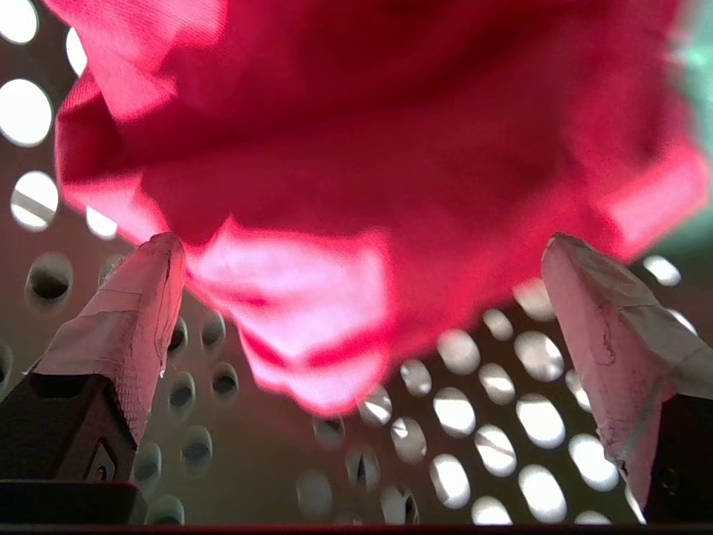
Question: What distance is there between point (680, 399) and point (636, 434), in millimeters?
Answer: Just about 14 millimeters.

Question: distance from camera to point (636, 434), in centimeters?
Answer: The camera is 8.4 centimeters from point (636, 434).

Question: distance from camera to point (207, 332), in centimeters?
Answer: 21.0 centimeters from the camera.

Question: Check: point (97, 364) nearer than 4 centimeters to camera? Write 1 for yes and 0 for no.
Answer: 0

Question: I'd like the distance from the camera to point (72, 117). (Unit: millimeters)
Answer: I'd estimate 154 millimeters.

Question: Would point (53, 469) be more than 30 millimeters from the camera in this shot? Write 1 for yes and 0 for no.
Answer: 1

